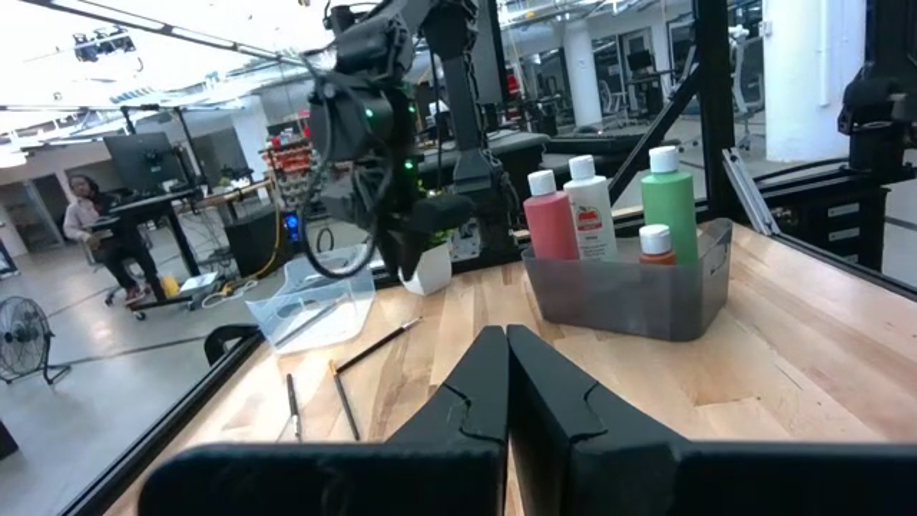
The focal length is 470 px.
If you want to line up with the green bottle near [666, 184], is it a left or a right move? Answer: Confirmed: right.
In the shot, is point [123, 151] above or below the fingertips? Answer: In the shot, point [123, 151] is above the fingertips.
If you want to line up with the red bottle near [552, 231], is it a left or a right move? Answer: Confirmed: right.
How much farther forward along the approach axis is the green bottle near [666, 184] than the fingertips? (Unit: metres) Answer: Approx. 0.362 m.
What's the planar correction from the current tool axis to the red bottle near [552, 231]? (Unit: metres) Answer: You'd move 0.086 m to the right and 0.085 m down.
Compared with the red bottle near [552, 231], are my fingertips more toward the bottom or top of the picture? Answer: The fingertips are closer to the bottom edge than the red bottle near [552, 231].
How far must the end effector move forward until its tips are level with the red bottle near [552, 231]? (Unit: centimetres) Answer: Close to 39.1 cm.
